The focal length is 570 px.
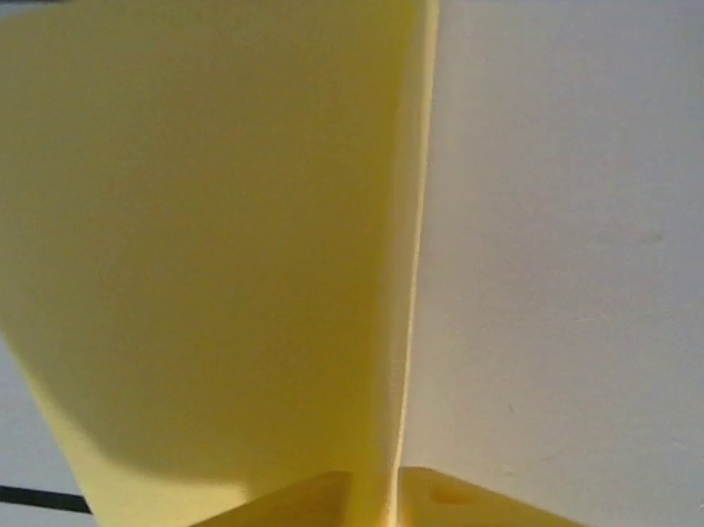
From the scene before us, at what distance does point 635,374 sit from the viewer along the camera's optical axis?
96 millimetres

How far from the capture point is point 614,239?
94mm

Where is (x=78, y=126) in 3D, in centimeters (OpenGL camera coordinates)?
(-5.0, 2.5, -10.7)

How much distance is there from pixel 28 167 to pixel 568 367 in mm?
106

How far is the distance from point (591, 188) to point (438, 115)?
28mm

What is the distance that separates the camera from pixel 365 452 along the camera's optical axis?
0.346ft

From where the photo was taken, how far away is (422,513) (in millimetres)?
72

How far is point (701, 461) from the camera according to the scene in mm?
96

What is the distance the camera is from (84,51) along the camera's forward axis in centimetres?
10.5

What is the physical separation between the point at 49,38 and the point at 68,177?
0.98 inches

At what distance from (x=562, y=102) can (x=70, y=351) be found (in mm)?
102

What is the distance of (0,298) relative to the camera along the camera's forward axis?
114mm

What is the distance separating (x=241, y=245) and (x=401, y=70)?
0.135 feet

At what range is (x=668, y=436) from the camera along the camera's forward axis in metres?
0.096

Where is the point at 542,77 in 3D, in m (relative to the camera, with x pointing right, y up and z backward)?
(0.031, 0.030, -0.093)

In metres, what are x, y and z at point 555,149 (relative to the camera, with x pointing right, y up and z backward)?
(0.034, 0.019, -0.094)

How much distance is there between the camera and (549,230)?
0.096 meters

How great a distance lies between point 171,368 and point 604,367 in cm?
7.9
